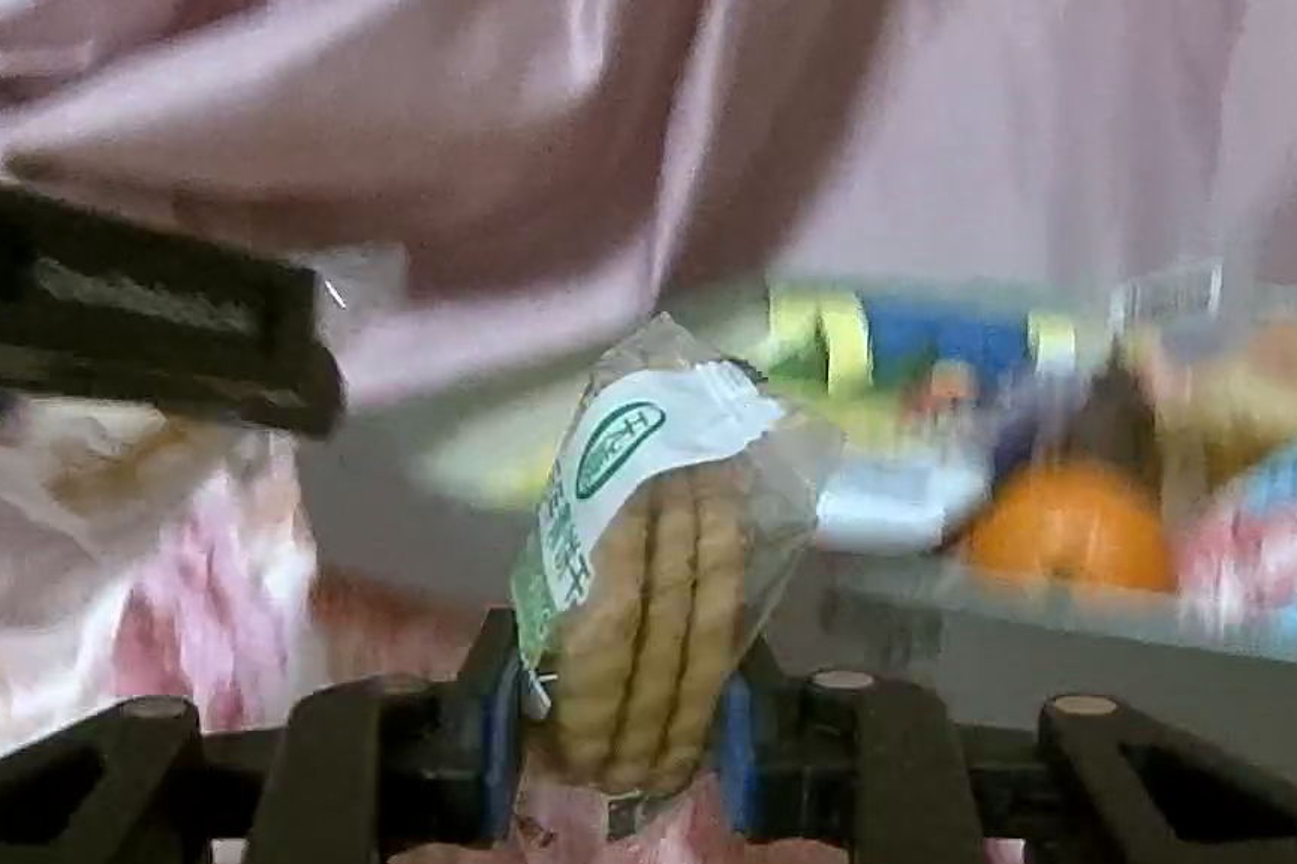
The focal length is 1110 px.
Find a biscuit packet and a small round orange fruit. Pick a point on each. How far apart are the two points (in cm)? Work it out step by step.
Biscuit packet: at (679, 502), depth ≈ 11.2 cm
Small round orange fruit: at (1079, 521), depth ≈ 16.9 cm
Difference across the image ≈ 7.0 cm
Depth difference = 16.9 - 11.2 = 5.7 cm
Total distance = sqrt(difference across the image^2 + depth difference^2) = sqrt(7.0^2 + 5.7^2) = 9.0 cm
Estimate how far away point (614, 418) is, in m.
0.122
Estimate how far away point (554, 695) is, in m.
0.114
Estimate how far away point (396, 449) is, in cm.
32.6
